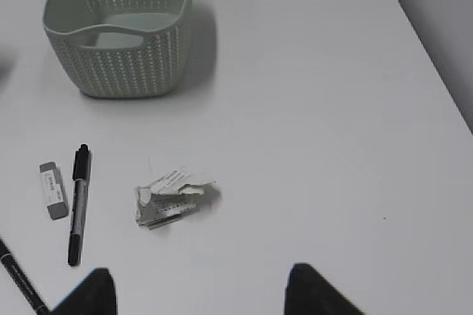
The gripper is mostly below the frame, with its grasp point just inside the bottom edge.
Q: so is the pale green perforated plastic basket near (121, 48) left of the tool tip or what
Format: JSON
A: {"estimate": true}
Q: From the tips of the fingers, how far is it to the pen near (84, 155) in cm? Format: JSON
A: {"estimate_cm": 36.4}
Q: need to line the fingers up with the small white waste paper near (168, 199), which way, left or right? Format: JSON
A: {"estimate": "left"}
Q: How far is the small white waste paper beyond where the jaws currently end, along the gripper axis in cm? Format: JSON
A: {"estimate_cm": 27.6}
